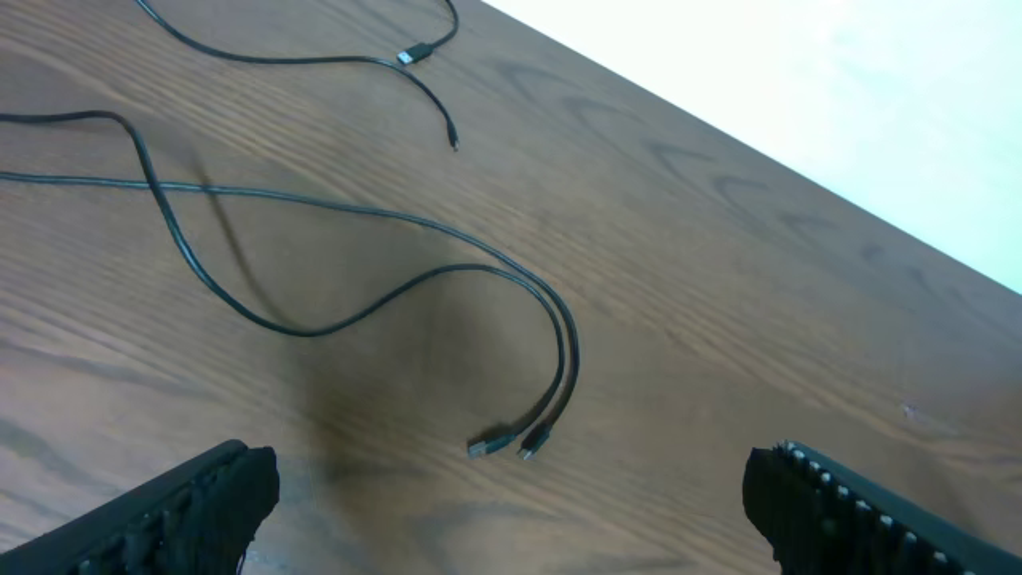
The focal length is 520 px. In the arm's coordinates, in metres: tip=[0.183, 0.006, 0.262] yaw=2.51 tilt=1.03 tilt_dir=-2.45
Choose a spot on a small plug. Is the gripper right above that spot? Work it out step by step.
Small plug: at (495, 438)
Spot straight below the gripper: (344, 549)
Offset right in the image ≈ 0.095 m
Offset up in the image ≈ 0.077 m
Image right, in the arm's axes = (cos(yaw), sin(yaw)) = (cos(2.51), sin(2.51)) = (-0.807, 0.590)
Image up, in the arm's axes = (-sin(yaw), cos(yaw)) = (-0.590, -0.807)
Move = offset right · image right + offset up · image up = 0.095 · (-0.807, 0.590) + 0.077 · (-0.590, -0.807) = (-0.122, -0.006) m
Target = tip + move = (0.183, 0.006) + (-0.122, -0.006) = (0.061, 0.000) m
Distance to move = √((-0.122)² + (-0.006)²) = 0.122 m
Lined up (within 0.02 m)? 0.122 ≥ 0.02, so no
